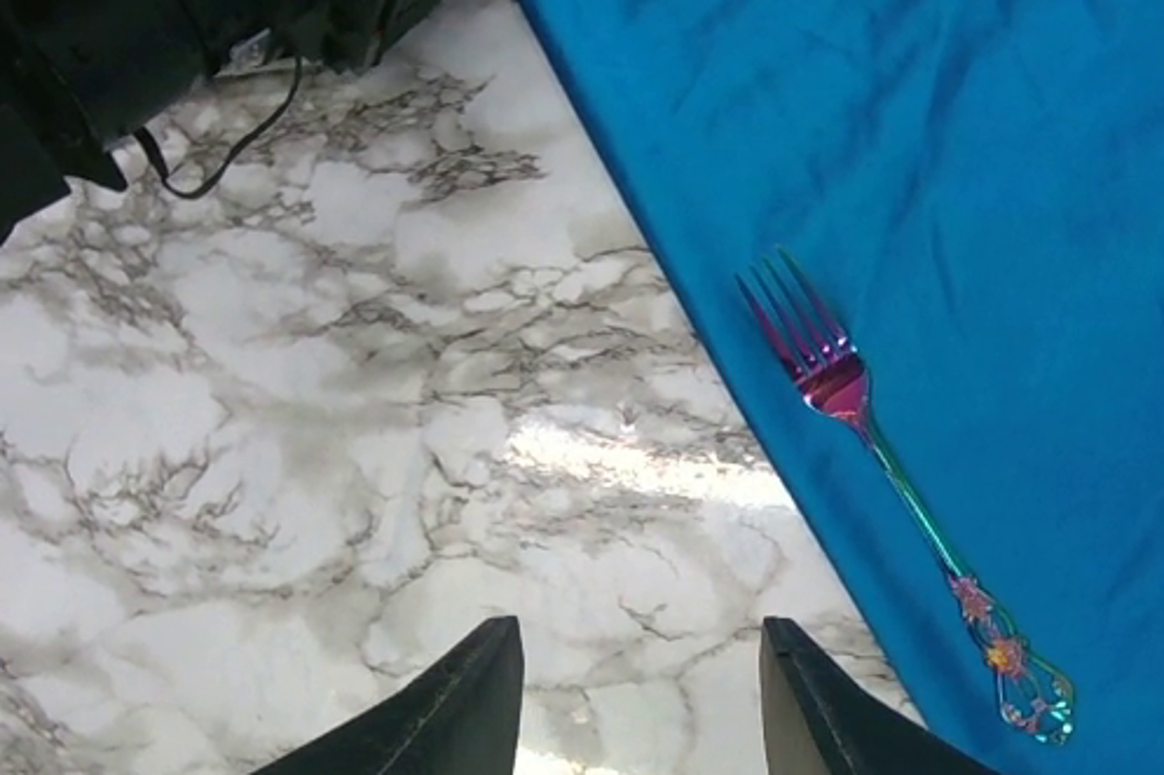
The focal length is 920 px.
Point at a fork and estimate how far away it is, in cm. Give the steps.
Location: (813, 345)
Edge pixels: (757, 262), (1063, 742)
Size in pixels = √((1063 - 757)² + (742 - 262)²) = 569 px
Real size ≈ 21.3 cm
Depth = focal length · real size / size in pixels = 920 · 21.3 / 569 = 34.4 cm
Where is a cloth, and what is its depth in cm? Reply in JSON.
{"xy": [1099, 197], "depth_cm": 33.0}
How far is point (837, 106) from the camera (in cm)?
36.4
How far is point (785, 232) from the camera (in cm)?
36.6
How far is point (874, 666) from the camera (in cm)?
34.3
